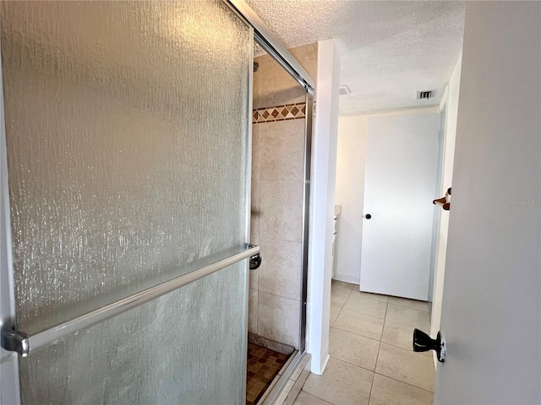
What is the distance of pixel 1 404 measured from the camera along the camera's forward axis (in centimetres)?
40

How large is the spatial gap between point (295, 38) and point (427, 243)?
2.33 metres

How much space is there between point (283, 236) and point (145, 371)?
1.17 metres

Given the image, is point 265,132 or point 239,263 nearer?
point 239,263

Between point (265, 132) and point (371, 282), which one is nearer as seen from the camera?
point (265, 132)

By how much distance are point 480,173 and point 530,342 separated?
12.2 inches

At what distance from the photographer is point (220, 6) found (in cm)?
82

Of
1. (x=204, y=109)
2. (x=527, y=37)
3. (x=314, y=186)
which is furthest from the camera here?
(x=314, y=186)

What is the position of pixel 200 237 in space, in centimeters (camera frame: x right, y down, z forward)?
(-22, 11, 79)

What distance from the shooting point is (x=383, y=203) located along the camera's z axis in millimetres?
2779

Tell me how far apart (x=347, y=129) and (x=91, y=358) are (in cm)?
322

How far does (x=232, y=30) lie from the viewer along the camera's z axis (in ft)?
2.92

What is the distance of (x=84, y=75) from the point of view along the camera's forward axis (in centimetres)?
50

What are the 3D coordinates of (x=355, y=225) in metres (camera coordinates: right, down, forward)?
(1.08, 0.30, 3.17)

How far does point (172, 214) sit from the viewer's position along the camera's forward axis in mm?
695

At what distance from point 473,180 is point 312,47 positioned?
1.42 m

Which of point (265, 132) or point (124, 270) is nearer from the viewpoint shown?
point (124, 270)

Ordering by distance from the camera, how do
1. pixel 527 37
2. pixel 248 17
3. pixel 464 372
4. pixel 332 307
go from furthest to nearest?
pixel 332 307
pixel 248 17
pixel 464 372
pixel 527 37

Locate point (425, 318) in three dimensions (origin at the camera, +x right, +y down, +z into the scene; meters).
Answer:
(1.46, 1.09, 2.33)

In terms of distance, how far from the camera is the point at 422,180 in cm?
260

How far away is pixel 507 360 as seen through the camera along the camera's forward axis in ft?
1.01

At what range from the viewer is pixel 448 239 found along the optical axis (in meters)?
0.76

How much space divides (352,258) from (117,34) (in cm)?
317
